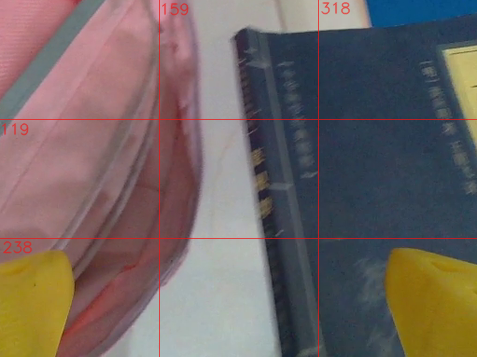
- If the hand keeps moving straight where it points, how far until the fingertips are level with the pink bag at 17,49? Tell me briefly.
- 114 mm ahead.
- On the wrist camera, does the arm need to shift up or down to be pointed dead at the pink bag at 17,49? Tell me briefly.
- Up in the wrist-cam view.
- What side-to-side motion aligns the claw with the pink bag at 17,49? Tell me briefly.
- From here, 106 mm left.
